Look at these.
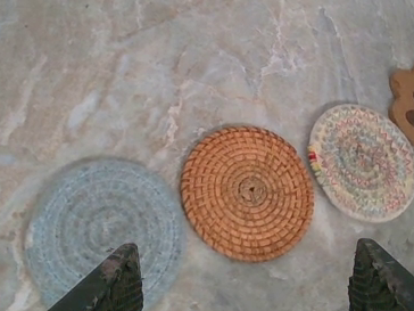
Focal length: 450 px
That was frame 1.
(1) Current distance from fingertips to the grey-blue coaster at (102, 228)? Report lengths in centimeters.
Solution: About 23.1 centimeters
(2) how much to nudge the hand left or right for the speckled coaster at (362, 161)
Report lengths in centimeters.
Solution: 10.3 centimeters right
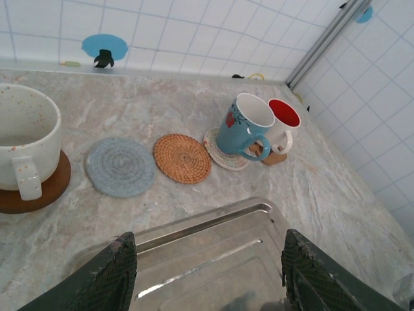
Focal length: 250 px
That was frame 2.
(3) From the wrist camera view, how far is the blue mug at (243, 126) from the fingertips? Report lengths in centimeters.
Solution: About 35.4 centimeters
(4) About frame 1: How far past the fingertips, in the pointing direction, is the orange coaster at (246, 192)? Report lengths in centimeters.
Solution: About 20.8 centimeters
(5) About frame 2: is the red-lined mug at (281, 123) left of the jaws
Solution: No
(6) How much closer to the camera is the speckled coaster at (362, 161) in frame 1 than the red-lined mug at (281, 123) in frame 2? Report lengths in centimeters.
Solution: 11.9 centimeters
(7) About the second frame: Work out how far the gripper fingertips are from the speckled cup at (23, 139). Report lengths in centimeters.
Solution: About 34.7 centimeters
